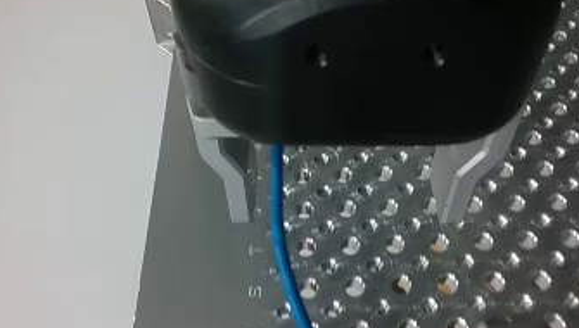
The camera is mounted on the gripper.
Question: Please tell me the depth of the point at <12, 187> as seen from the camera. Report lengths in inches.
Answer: 11.2 in.

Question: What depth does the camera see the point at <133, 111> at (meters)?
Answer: The camera is 0.314 m from the point at <133, 111>.

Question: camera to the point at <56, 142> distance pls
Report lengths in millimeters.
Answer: It's 302 mm away.

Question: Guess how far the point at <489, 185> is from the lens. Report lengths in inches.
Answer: 10.0 in.

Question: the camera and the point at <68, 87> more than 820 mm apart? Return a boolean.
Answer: false

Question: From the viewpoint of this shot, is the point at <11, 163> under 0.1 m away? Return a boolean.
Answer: false

